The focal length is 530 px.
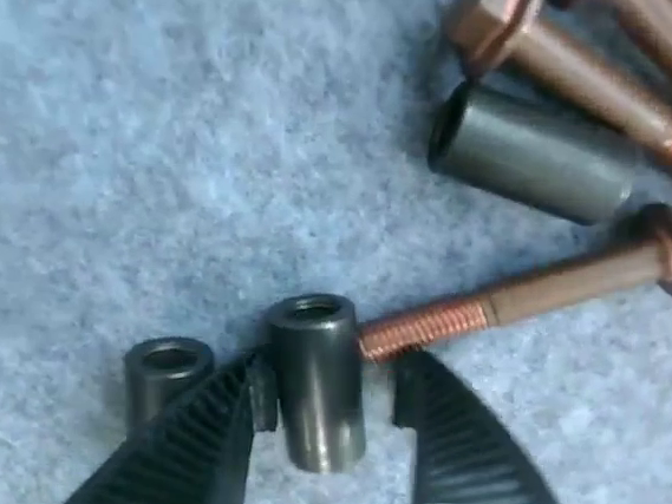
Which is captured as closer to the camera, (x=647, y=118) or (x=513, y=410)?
(x=647, y=118)

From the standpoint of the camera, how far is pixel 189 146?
108 millimetres

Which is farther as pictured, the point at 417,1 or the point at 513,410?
the point at 513,410

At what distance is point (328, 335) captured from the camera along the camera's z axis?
101 millimetres

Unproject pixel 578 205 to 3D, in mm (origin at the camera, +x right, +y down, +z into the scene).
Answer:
(45, -9, 99)

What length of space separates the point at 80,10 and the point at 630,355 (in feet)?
0.450

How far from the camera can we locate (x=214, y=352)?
0.121 meters

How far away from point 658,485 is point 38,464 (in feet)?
0.507

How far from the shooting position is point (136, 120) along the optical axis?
4.19 inches

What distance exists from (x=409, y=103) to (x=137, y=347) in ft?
0.254

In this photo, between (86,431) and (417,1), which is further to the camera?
(86,431)

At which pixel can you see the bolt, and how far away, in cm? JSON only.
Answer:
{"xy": [552, 283], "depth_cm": 10.9}

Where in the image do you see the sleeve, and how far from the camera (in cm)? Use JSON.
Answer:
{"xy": [317, 370], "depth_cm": 10.3}

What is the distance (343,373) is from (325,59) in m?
0.061

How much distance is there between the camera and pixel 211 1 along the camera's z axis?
10.0 cm

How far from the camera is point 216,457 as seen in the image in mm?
89

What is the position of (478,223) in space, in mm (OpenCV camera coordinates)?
(31, -6, 114)

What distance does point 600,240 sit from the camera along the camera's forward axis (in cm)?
11.5

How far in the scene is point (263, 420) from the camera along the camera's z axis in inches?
4.35
